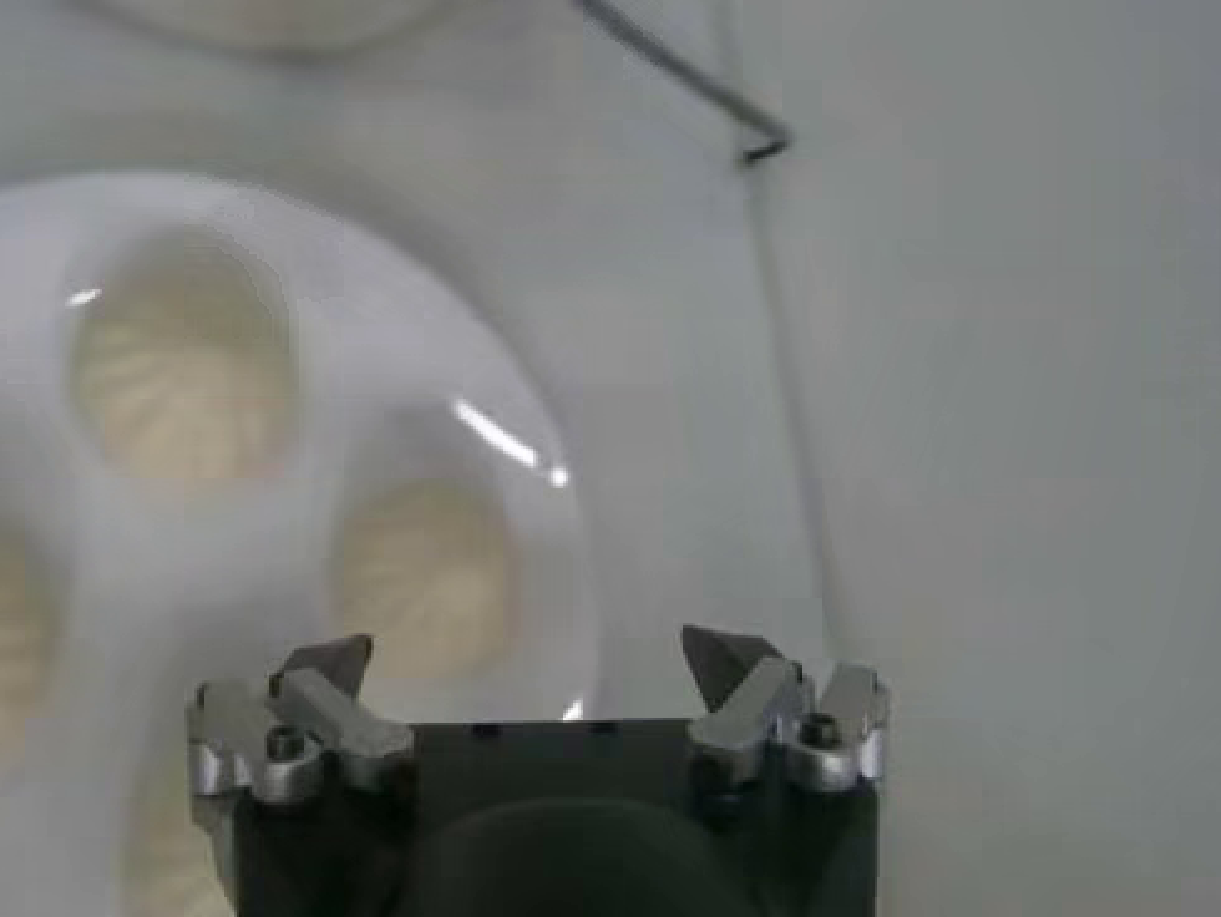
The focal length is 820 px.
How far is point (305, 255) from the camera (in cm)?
34.9
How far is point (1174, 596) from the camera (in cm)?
38.5
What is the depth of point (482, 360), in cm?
38.3
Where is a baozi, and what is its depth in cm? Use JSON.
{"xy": [424, 581], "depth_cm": 35.8}
